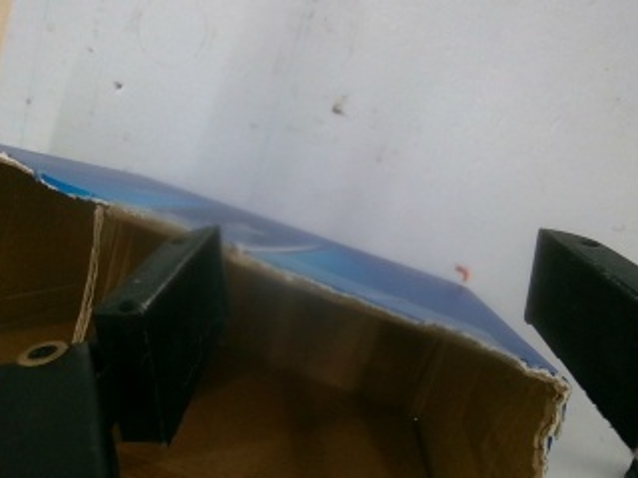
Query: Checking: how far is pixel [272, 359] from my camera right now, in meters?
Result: 0.298
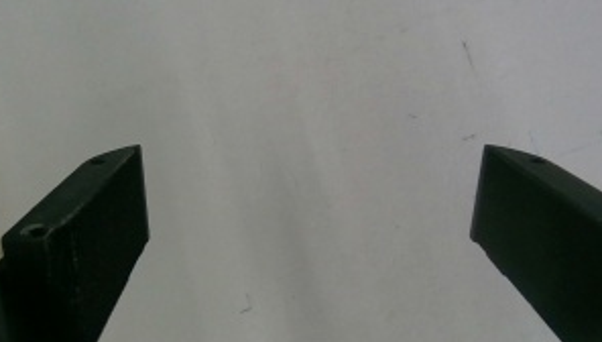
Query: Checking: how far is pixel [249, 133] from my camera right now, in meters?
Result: 0.203
